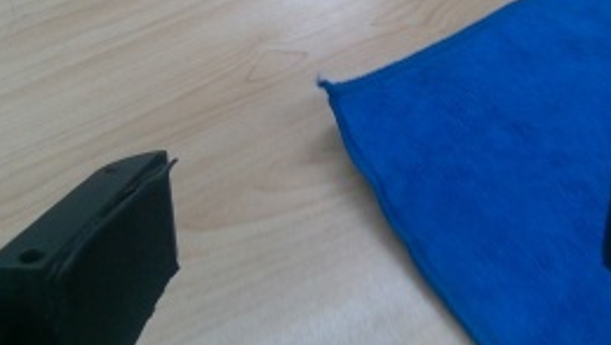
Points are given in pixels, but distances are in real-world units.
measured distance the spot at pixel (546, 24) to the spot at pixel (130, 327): 24.0 centimeters
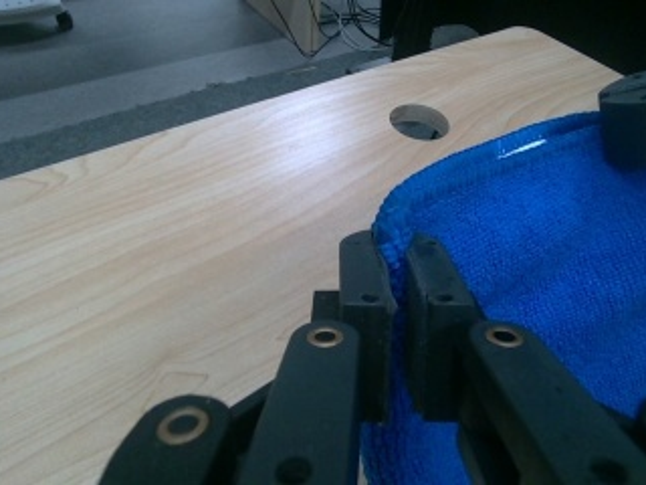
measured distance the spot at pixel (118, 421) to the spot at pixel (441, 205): 17.2 centimeters
